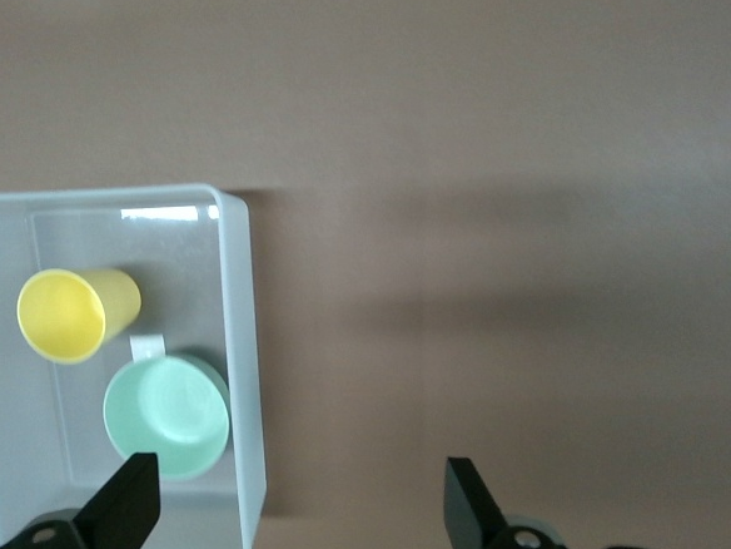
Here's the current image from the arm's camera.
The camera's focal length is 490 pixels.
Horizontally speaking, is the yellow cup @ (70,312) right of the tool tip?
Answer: No
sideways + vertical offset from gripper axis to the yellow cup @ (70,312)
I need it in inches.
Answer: Left: 9.1 in, up: 1.0 in
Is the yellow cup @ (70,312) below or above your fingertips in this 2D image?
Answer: Above
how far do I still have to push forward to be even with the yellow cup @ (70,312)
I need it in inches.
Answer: 11.0 in
